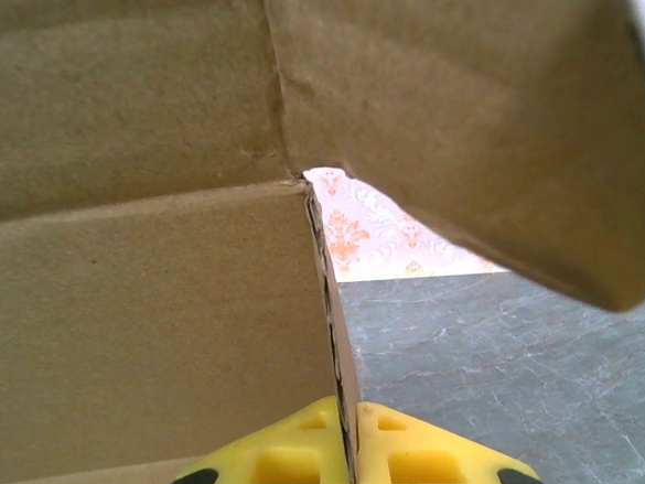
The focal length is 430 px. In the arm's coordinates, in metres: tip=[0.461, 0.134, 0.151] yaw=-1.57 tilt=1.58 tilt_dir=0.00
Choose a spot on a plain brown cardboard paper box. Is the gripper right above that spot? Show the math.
Plain brown cardboard paper box: at (172, 316)
Going straight down, the gripper lands: below the image
Gap right in the image ≈ -0.037 m
Gap up in the image ≈ 0.010 m
Image right, in the arm's axes = (cos(yaw), sin(yaw)) = (cos(-1.57), sin(-1.57)) = (0.001, -1.000)
Image up, in the arm's axes = (-sin(yaw), cos(yaw)) = (1.000, 0.001)
Move = gap right × image right + gap up × image up = -0.037 × (0.001, -1.000) + 0.010 × (1.000, 0.001) = (0.010, 0.037) m
Goal = tip + move = (0.461, 0.134) + (0.010, 0.037) = (0.471, 0.171) m
Distance to move = √(0.010² + 0.037²) = 0.038 m
Lined up (within 0.02 m)? 0.038 ≥ 0.02, so no
